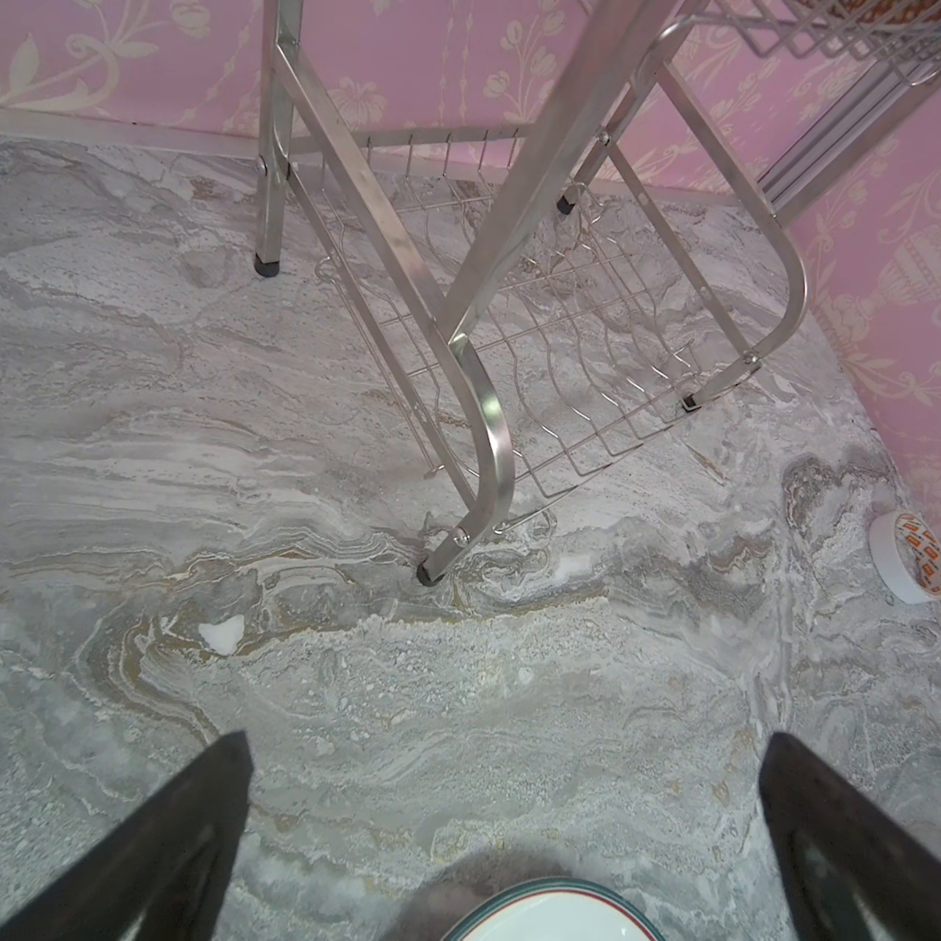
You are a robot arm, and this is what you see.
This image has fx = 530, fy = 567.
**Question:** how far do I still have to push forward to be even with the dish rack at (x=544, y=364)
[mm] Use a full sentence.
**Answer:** Only counting the approach direction, the dish rack at (x=544, y=364) is forward of the fingertip plane by 376 mm.

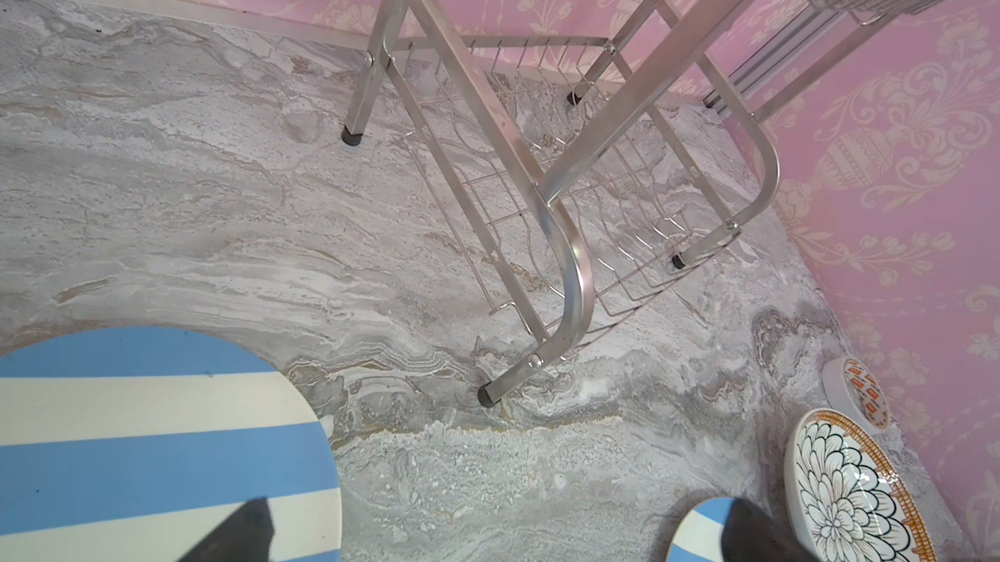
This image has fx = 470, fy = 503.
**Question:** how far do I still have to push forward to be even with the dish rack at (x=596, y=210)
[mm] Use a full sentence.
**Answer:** Only counting the approach direction, the dish rack at (x=596, y=210) is forward of the fingertip plane by 422 mm.

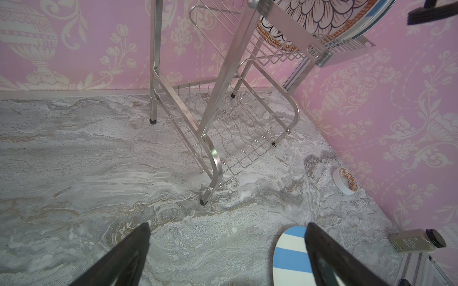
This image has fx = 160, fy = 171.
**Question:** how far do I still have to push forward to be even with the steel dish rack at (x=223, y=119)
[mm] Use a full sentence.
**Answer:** Only counting the approach direction, the steel dish rack at (x=223, y=119) is forward of the fingertip plane by 433 mm.

